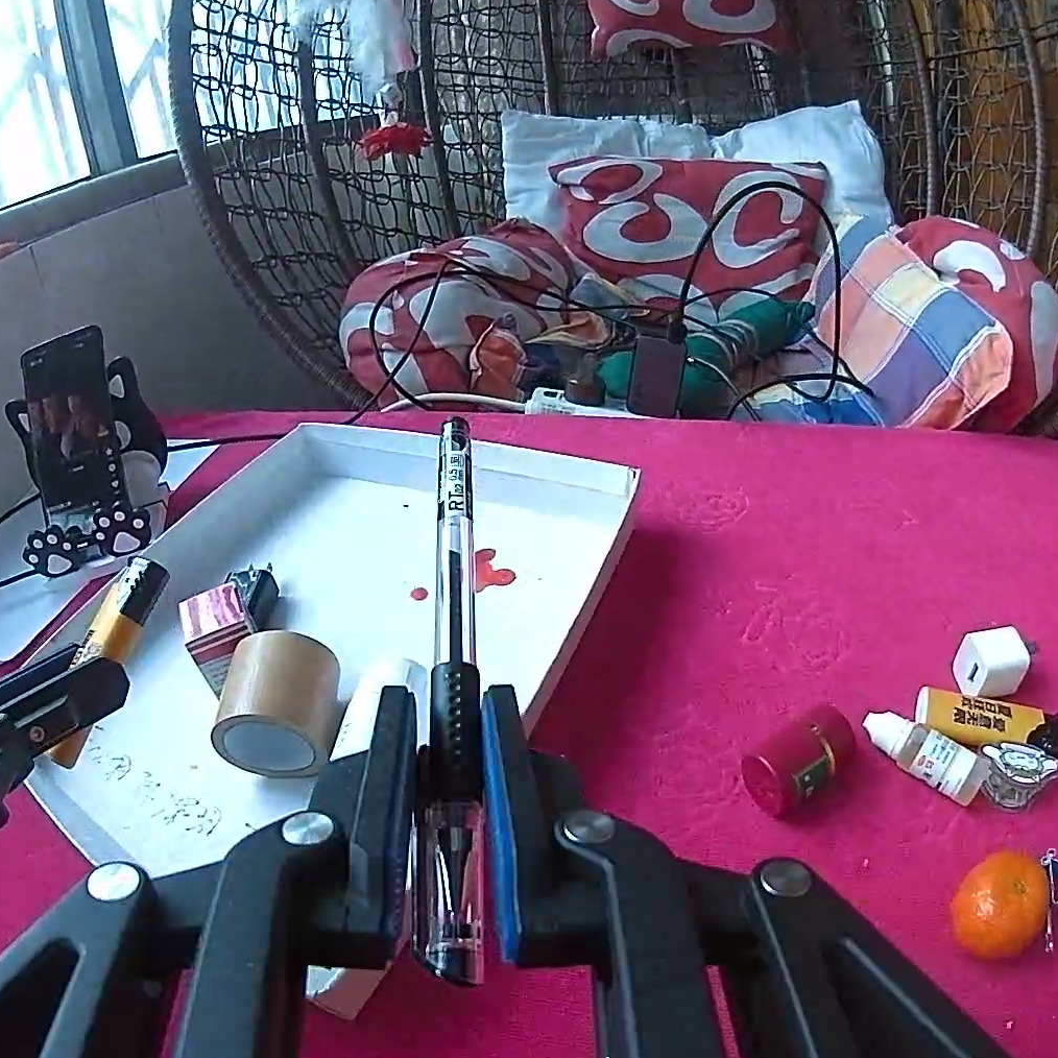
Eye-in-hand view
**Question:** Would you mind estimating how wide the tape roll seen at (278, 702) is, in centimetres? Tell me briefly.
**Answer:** About 5.3 centimeters across.

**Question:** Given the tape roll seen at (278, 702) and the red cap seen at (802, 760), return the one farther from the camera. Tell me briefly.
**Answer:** The tape roll is the farther one.

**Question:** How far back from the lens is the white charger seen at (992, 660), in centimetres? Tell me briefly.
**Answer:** Maybe 20.0 centimeters.

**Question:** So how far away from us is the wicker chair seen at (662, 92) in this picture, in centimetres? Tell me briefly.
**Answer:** 80.3 centimeters or so.

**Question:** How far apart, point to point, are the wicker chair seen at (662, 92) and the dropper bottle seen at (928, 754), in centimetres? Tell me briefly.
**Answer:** Approximately 101.2 centimeters.

